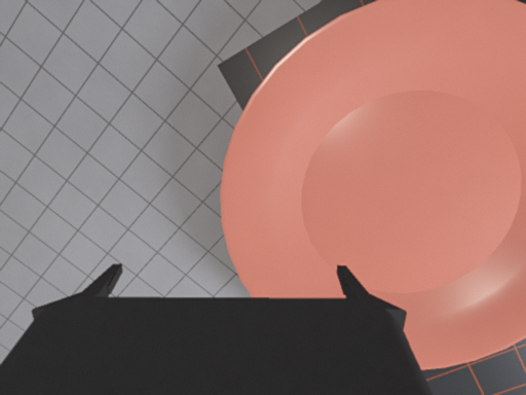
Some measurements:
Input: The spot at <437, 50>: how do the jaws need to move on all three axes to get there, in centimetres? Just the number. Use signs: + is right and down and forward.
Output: [12.1, -7.8, 11.3]
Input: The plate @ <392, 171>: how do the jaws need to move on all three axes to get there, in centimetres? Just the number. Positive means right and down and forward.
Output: [10.5, 0.0, 11.6]
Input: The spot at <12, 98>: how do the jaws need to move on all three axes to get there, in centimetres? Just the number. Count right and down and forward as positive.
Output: [-16.1, -4.5, 14.7]
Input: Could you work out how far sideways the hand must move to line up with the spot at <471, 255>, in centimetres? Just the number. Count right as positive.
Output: 16.7
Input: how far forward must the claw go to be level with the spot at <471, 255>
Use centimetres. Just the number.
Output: 10.5
